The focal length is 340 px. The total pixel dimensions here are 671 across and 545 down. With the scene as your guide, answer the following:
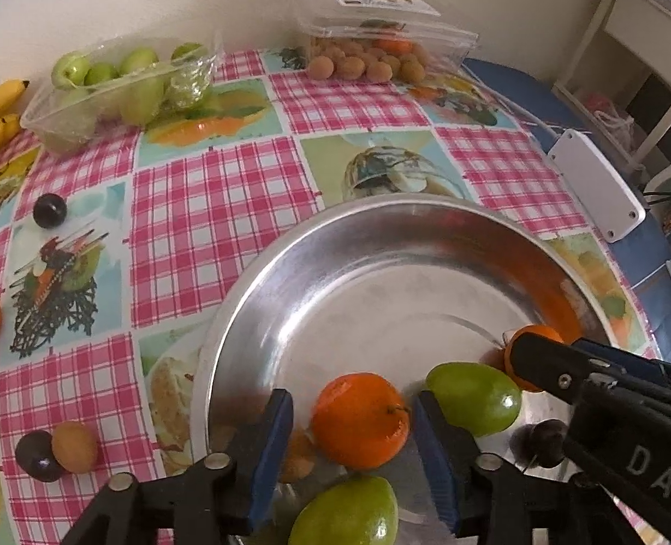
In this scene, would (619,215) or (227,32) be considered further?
(227,32)

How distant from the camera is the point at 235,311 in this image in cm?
13.6

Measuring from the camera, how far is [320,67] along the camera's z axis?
0.946ft

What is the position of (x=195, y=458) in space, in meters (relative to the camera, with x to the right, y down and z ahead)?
(-0.054, 0.068, 0.104)

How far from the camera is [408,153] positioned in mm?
249

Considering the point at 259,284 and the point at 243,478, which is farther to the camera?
the point at 259,284

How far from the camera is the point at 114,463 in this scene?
121 mm

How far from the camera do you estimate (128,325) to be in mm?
158

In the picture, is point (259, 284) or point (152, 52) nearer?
point (259, 284)

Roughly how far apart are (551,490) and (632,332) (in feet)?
0.792

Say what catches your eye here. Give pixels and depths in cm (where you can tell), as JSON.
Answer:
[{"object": "dark plum", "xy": [542, 441], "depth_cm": 13.6}, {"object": "loose plum", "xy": [50, 210]}, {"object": "white box", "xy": [597, 184], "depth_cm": 24.5}, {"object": "steel bowl", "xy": [245, 307], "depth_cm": 14.0}, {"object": "small brown longan", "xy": [300, 457], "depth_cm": 12.0}]

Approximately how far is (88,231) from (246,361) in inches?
6.13

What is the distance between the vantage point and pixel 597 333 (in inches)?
6.26

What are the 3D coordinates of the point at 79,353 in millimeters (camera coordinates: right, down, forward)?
(-146, 41, 145)

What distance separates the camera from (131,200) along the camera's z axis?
0.656ft

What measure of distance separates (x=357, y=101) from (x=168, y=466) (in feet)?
1.007

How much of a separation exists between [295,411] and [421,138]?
23.1 centimetres

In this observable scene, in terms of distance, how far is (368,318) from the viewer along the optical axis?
0.576 feet
